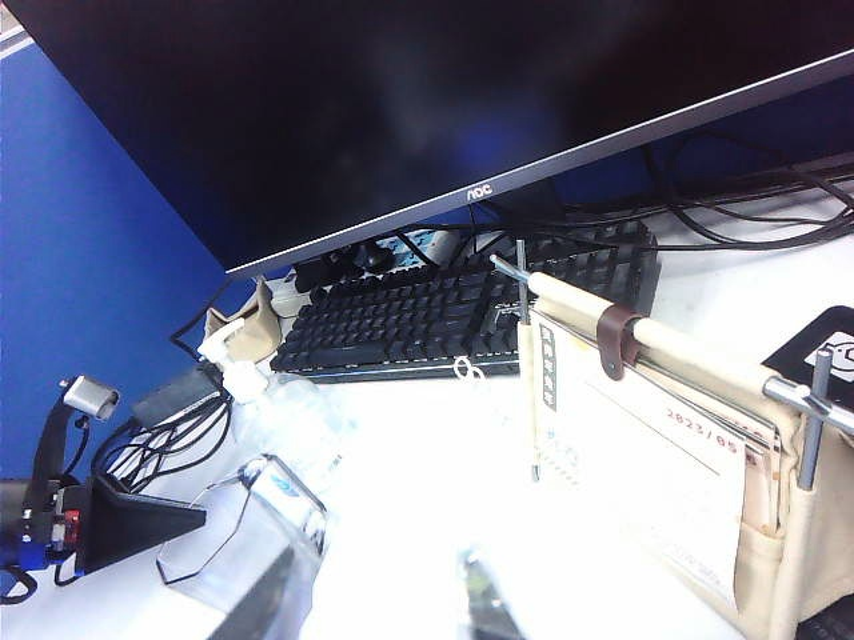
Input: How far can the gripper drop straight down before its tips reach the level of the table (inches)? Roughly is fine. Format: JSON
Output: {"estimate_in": 11}
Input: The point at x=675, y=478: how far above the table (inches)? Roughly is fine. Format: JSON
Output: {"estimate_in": 3}
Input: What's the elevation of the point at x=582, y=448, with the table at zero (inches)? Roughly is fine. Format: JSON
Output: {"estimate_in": 2}
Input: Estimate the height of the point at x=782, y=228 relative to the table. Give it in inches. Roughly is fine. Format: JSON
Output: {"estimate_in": 0}
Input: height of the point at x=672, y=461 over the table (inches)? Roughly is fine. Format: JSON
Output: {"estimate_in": 4}
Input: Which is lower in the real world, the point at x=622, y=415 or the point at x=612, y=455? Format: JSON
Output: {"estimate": "point at x=612, y=455"}
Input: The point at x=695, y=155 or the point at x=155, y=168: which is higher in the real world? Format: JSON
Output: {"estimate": "point at x=155, y=168"}
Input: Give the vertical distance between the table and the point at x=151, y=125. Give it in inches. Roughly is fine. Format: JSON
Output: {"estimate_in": 12}
